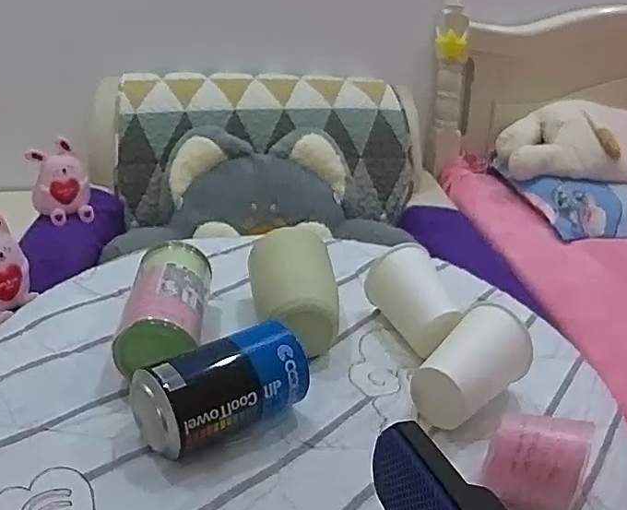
Measured from the camera, the point at <432, 72> is 1.362 meters away.
The camera sees the point at <177, 466> at a depth of 0.338 meters.
Along the camera's viewing axis, the point at <490, 312> is 0.423 meters out.
The z-distance from the camera to the point at <342, 41> is 1.300 meters.
The z-distance from the camera to the point at <314, 278> is 0.466 meters.
Measured from the camera, the point at <128, 209> is 1.163 meters away.
The point at <177, 466> and the point at <128, 209> sit about 0.911 meters from each other.
